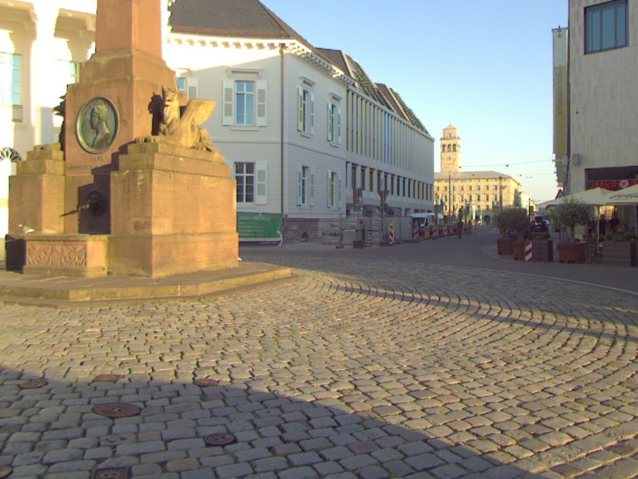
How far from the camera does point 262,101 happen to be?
38.5 metres

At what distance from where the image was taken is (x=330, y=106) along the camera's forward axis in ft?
155

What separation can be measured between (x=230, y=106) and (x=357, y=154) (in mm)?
18710

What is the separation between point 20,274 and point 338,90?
40.8 m

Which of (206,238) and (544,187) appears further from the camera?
(544,187)

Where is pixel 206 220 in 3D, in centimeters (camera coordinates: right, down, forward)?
(-228, -36, 1177)

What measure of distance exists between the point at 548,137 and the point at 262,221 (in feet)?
64.1

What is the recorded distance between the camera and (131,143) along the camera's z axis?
10.5 m

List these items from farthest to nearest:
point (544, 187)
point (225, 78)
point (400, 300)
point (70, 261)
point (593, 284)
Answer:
point (225, 78) → point (544, 187) → point (593, 284) → point (70, 261) → point (400, 300)

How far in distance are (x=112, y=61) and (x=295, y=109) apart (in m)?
29.5

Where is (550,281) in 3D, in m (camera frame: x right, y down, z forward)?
(5.07, 0.89, 12.92)

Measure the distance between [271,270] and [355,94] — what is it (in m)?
44.3

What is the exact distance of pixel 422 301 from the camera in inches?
376

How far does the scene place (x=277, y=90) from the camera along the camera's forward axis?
126ft

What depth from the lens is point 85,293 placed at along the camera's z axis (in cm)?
877

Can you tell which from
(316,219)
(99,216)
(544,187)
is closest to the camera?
(99,216)

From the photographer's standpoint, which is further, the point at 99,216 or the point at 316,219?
the point at 316,219

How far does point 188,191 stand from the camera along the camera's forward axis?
11181mm

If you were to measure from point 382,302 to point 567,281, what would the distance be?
19.4 ft

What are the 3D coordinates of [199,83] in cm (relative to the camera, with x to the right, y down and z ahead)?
(-782, -982, 3775)

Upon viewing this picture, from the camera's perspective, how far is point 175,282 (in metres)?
9.28

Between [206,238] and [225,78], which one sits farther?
[225,78]

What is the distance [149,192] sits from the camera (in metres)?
10.1
